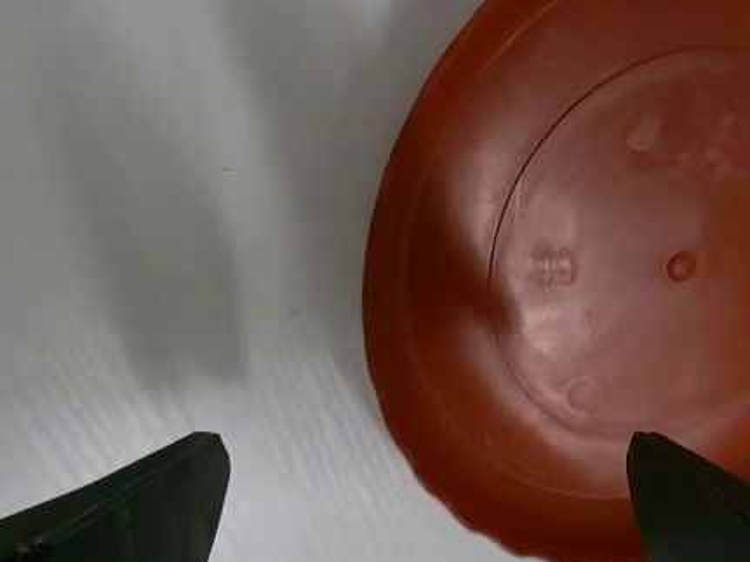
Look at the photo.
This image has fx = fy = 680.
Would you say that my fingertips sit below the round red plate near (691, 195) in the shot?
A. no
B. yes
B. yes
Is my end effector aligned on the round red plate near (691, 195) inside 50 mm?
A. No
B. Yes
A. No
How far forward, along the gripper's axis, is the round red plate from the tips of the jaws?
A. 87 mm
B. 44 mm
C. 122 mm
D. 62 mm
D. 62 mm
